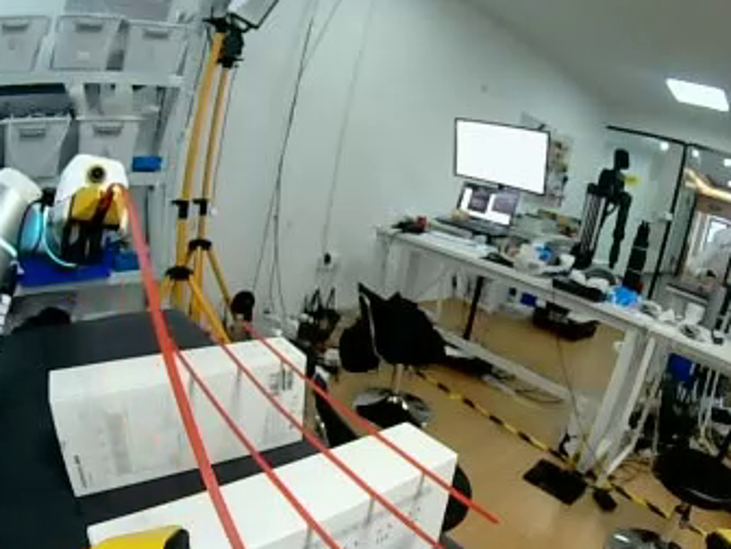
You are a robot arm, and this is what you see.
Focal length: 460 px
(1) how far away is the spot at column 716, row 391 from the spot at column 375, row 25
(Unit: feet) Number only.
Solution: 11.0
(2) Does the camera see the spot at column 159, row 260 at a greater distance than the spot at column 375, row 25?
Solution: No.
(3) Quick one: depth of the spot at column 481, row 155? (Unit: feet) Number only.
Solution: 8.4
(4) Please tell me the depth of the spot at column 318, row 212 as seen from the camera. (Unit: feet) Number only.
Solution: 10.0
(5) Give me the depth of the spot at column 716, row 391. (Unit: feet) Number only.
Solution: 7.3
